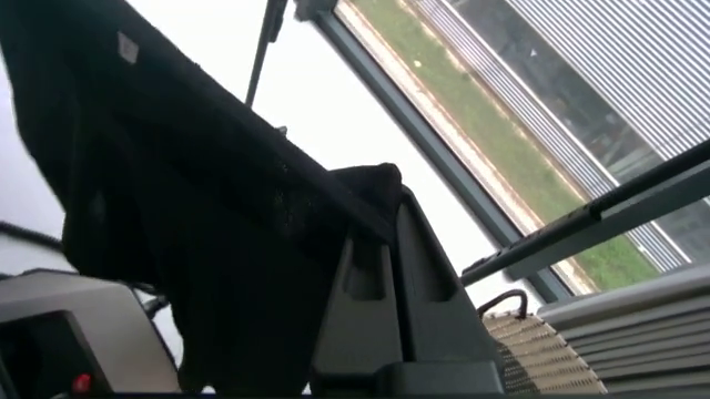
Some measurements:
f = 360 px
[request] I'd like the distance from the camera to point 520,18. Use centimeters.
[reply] roughly 116.3 centimeters
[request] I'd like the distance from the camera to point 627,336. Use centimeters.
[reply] roughly 101.7 centimeters
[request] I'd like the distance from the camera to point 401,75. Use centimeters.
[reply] roughly 157.7 centimeters
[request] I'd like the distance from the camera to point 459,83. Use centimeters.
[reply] roughly 139.8 centimeters
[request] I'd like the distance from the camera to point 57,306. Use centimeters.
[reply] roughly 58.1 centimeters
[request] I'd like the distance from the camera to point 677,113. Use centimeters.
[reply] roughly 98.7 centimeters
